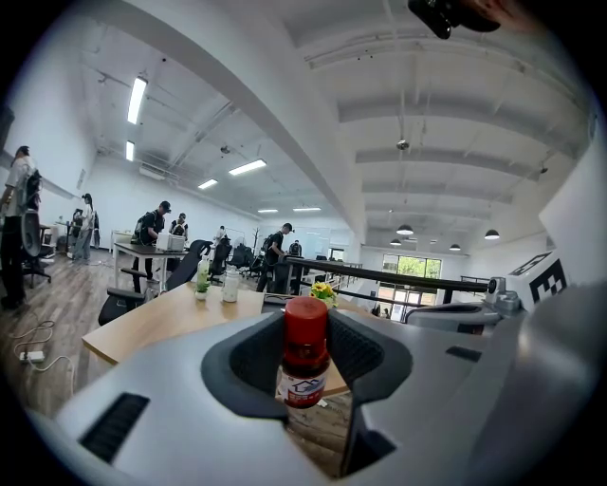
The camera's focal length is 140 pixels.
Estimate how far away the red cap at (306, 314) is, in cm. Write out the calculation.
True size: about 2.7 cm
Opposite edges: (306, 296), (306, 344)
Apparent size = 344 - 296 = 48 px
Depth = focal length * true size / apparent size = 140 * 2.7 / 48 = 7.9 cm
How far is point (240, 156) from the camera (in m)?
3.61
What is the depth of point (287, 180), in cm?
486.2
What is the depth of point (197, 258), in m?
0.96
